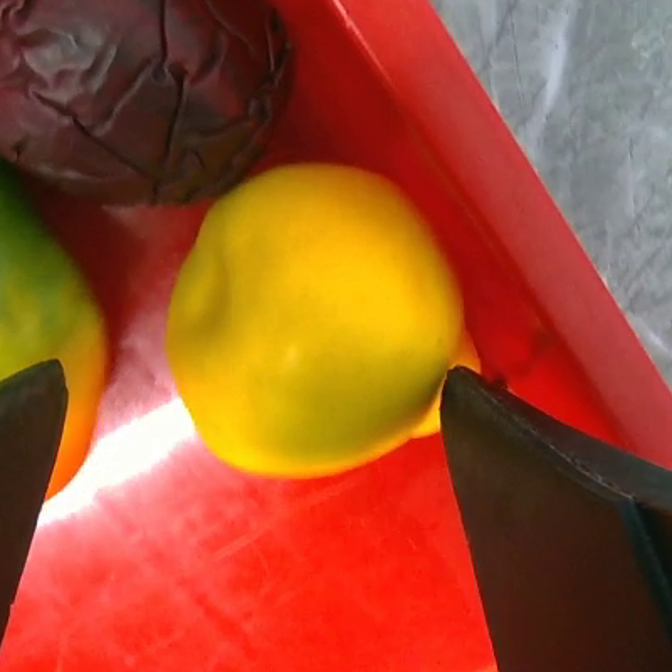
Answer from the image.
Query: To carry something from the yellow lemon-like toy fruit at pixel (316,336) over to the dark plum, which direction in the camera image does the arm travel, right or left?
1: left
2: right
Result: 1
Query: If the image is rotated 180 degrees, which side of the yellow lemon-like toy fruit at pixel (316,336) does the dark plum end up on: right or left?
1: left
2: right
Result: 2
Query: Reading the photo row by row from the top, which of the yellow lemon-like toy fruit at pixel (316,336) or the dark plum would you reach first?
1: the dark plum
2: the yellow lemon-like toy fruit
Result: 1
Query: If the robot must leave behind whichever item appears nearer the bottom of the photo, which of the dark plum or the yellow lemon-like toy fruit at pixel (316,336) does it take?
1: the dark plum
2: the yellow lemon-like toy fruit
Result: 1
